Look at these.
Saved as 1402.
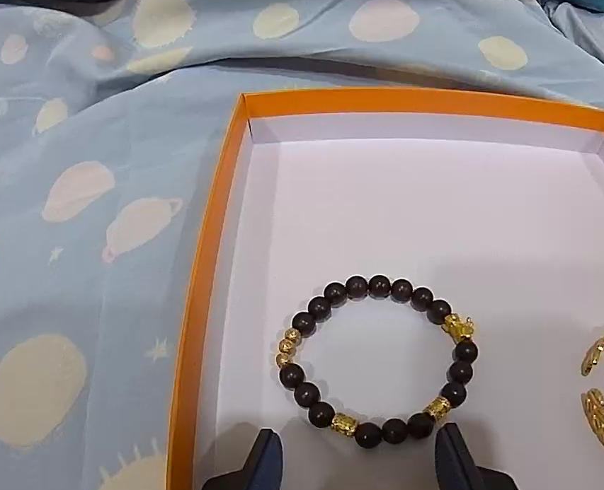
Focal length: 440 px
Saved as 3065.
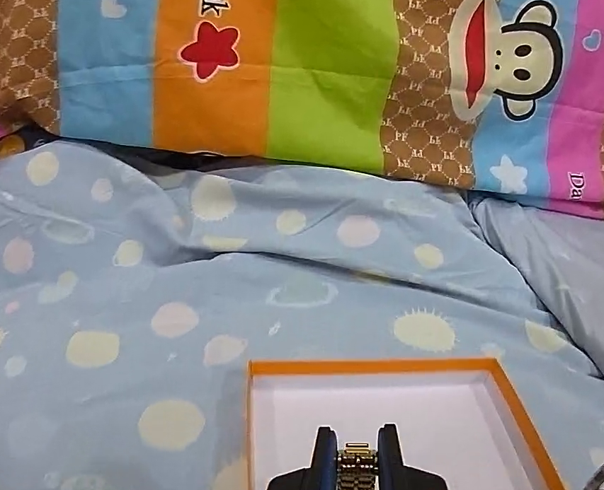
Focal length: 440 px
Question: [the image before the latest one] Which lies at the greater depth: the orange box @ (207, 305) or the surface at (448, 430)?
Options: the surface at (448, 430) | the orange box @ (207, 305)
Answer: the orange box @ (207, 305)

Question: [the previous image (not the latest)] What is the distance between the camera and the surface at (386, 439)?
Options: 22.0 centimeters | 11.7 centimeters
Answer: 11.7 centimeters

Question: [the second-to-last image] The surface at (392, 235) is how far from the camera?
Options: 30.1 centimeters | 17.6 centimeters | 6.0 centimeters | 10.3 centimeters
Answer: 17.6 centimeters

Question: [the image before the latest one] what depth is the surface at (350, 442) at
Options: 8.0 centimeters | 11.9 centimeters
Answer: 11.9 centimeters

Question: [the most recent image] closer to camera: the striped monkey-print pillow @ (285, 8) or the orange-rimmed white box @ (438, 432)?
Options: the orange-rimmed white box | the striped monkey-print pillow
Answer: the orange-rimmed white box

